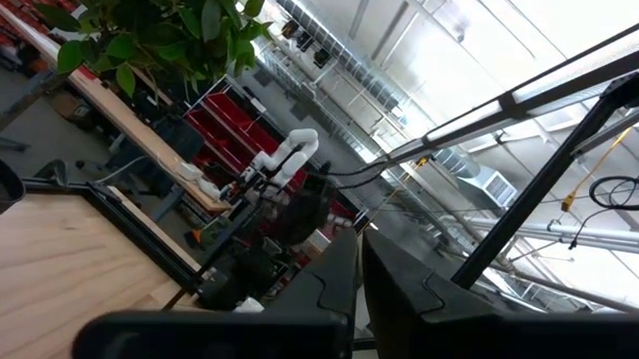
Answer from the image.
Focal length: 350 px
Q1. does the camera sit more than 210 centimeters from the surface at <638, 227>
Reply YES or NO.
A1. YES

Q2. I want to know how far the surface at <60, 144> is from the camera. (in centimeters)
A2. 317.6 centimeters

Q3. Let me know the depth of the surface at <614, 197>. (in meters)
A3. 2.263 meters

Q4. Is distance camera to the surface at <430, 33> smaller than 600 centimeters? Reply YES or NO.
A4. YES

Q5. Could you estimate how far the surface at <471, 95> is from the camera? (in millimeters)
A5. 3350 millimeters

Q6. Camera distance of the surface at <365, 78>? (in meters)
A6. 4.100 meters

